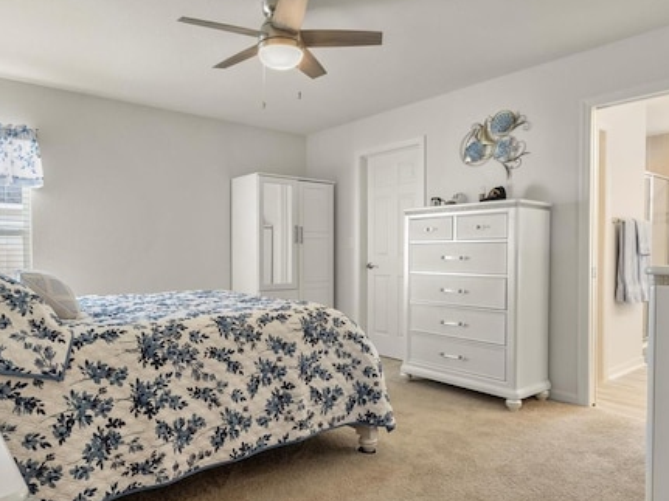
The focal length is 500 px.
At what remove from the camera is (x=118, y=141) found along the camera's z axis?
4434 millimetres

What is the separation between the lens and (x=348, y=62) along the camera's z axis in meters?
3.65

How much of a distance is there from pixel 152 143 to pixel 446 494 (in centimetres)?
390

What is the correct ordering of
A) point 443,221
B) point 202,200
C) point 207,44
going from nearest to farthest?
point 207,44
point 443,221
point 202,200

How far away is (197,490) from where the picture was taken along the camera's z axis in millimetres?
2229

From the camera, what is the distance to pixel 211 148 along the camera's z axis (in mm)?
5090

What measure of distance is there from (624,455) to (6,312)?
3000mm

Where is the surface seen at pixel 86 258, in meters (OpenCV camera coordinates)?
(-2.14, 0.07, 4.21)

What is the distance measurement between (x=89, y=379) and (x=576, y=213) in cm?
327

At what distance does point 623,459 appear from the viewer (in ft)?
8.70

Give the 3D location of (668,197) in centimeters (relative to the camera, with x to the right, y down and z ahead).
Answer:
(381, -60, 584)

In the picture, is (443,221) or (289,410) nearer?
(289,410)

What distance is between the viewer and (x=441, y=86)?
4228mm

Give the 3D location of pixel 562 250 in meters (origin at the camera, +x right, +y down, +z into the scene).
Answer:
(1.66, 0.00, 3.69)

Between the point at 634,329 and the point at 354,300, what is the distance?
8.67 ft

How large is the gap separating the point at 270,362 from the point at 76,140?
9.88 ft

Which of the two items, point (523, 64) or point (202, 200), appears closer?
point (523, 64)

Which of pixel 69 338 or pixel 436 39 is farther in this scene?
pixel 436 39

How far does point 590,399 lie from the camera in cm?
356

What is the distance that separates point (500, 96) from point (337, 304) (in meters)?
2.77

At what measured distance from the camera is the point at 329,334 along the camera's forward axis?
8.67 ft

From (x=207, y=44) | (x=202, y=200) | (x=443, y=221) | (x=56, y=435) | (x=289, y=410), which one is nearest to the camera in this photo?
(x=56, y=435)

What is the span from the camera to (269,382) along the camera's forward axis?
2360 millimetres
